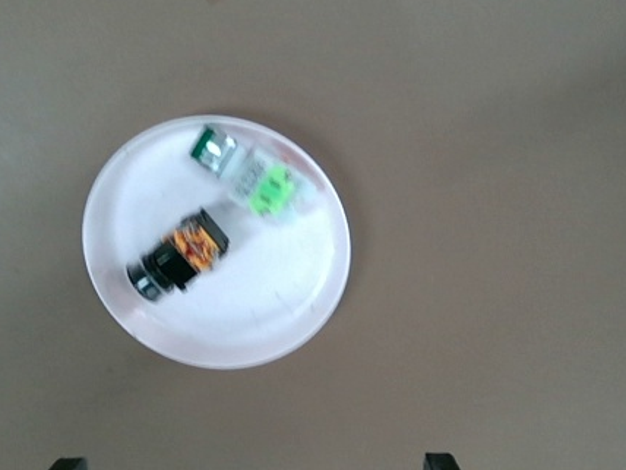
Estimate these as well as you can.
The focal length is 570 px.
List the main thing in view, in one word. Plate
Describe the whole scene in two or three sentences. A pale round plate rests on a plain grey-brown surface, left of centre. On it are a black object with an orange patterned part and a clear or whitish object with a bright green label and a dark green end. Two dark tips, likely of the gripper, show at the bottom edge.
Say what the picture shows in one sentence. A round white plate holding two small objects sits on a plain brownish surface.
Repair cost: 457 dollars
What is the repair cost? 457 dollars
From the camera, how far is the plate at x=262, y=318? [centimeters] 42.9
